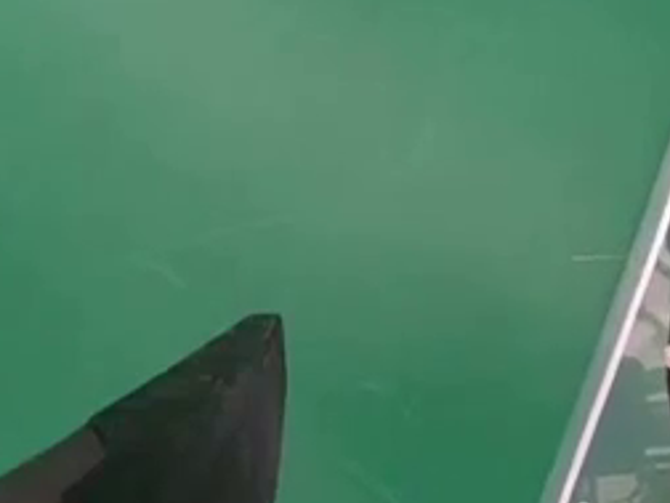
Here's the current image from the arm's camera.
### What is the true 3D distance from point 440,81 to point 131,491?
184mm.

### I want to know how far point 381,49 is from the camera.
235mm.

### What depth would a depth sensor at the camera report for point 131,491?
65mm.

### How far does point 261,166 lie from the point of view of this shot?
237mm.

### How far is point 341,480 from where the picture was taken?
225mm.

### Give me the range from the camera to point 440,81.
232mm.

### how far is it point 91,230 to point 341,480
96mm.

